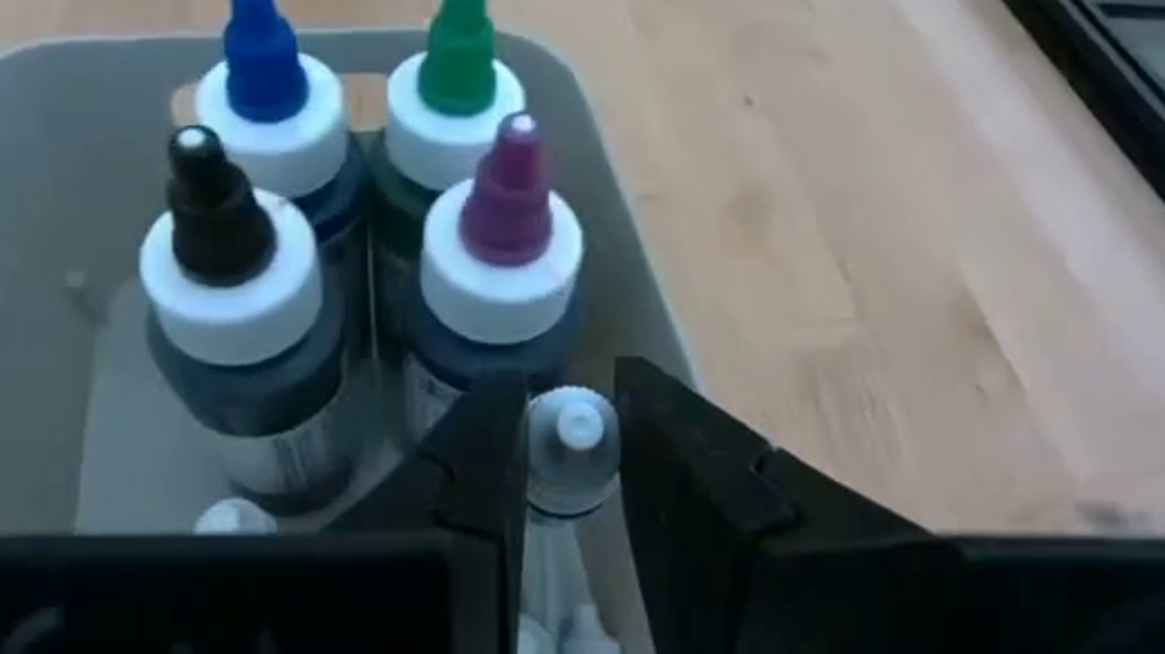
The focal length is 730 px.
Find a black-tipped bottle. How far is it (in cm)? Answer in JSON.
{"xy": [249, 312], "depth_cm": 11.3}
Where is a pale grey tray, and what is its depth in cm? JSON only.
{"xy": [75, 449], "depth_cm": 18.2}
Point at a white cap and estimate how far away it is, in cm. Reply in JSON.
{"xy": [572, 422], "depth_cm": 9.1}
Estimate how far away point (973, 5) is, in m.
0.367
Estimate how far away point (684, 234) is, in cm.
25.7
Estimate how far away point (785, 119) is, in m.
0.298
